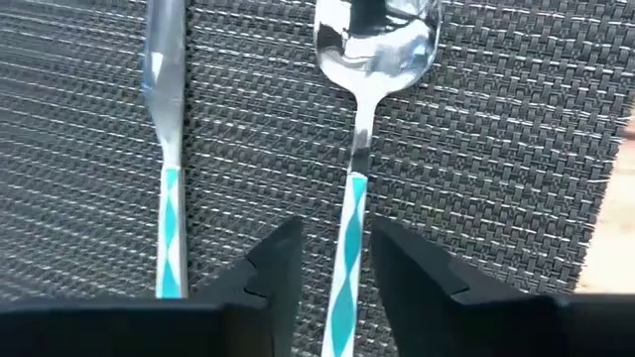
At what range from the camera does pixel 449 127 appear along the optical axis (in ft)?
0.381

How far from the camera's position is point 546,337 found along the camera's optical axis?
3.7cm

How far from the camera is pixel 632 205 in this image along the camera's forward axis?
0.107 meters

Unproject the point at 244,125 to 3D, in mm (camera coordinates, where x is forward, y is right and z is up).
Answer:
(132, -29, 21)

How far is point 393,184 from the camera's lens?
0.401 ft

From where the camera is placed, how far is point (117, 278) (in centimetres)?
15.3

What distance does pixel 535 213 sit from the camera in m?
0.113

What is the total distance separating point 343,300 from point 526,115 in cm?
9.4

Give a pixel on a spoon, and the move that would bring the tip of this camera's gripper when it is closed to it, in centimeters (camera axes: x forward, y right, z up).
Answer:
(354,149), offset (1.5, 0.5, 2.9)

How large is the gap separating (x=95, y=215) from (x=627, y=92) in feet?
0.709

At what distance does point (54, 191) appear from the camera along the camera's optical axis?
15.5cm

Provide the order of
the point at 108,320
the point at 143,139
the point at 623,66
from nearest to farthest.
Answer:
the point at 108,320
the point at 623,66
the point at 143,139

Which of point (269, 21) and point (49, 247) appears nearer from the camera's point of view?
point (269, 21)

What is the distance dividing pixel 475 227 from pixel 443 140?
34 mm

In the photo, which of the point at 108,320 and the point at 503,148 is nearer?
the point at 108,320

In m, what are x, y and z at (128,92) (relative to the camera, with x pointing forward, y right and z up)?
(0.142, -0.083, 0.038)

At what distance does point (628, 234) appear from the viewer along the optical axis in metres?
0.108

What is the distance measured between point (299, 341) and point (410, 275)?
0.085 meters
